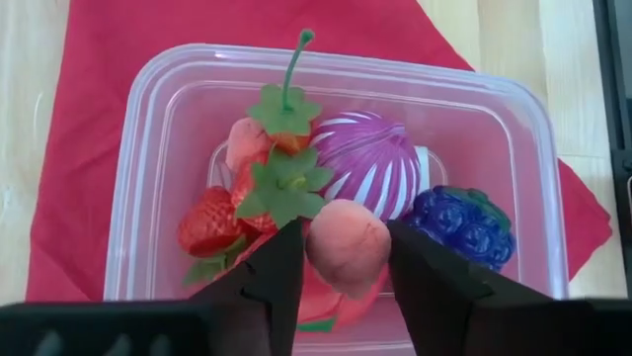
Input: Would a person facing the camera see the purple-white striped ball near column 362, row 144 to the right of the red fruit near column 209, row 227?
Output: no
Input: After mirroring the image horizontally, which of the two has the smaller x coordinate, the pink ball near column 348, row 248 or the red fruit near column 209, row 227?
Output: the pink ball
